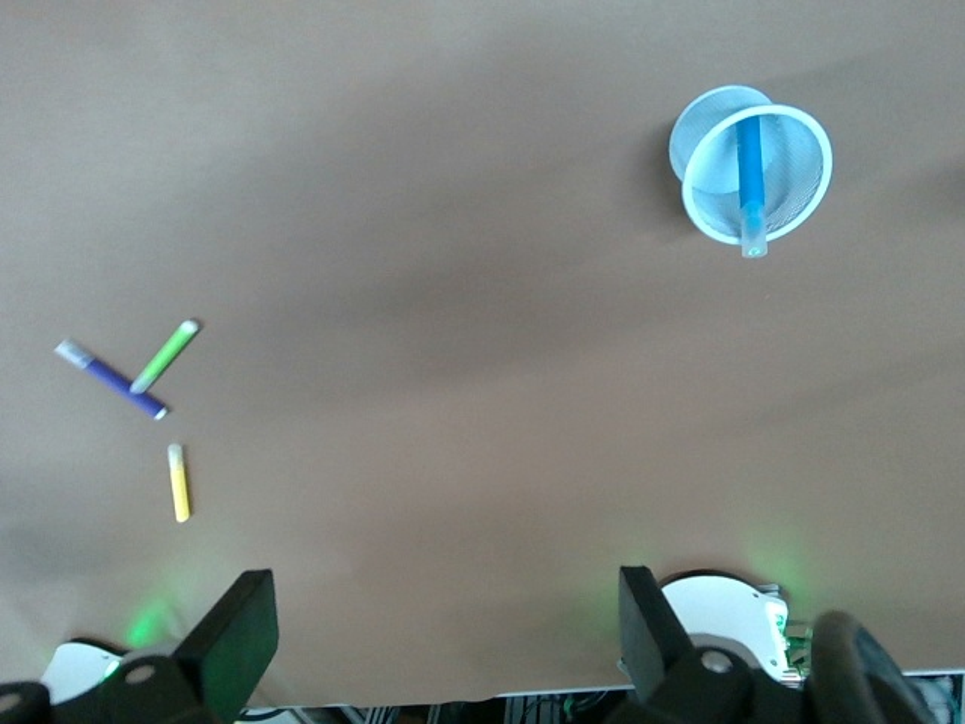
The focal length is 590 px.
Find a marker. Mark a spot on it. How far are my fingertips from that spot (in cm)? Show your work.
Where the fingertips would meet: pixel (447, 576), depth ~ 16.4 cm
Marker: pixel (68, 347), depth ~ 65.9 cm
Forward = object depth - fingertip depth = 65.9 - 16.4 = 49.5 cm
Right of the fingertips ~ -46.6 cm
Down from the fingertips ~ -7.9 cm
Distance = sqrt(forward**2 + right**2 + down**2) = sqrt(49.5**2 + (-46.6)**2 + (-7.9)**2) = 68.4 cm
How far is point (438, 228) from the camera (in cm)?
52.3
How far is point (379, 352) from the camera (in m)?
0.605
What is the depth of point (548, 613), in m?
0.800
